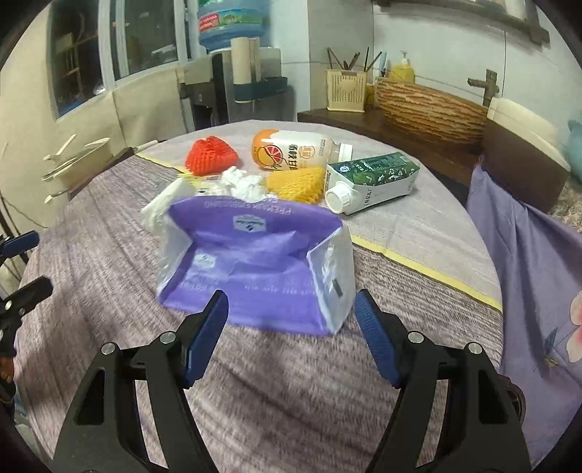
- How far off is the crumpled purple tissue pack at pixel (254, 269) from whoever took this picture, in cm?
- Maybe 17.9 cm.
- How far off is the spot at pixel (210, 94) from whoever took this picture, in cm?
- Maybe 63.8 cm.
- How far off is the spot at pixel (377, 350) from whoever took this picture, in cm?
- Maybe 8.0 cm.
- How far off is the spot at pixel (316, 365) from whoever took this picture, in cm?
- Maybe 13.3 cm.
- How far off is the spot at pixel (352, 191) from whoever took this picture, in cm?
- Maybe 22.0 cm.
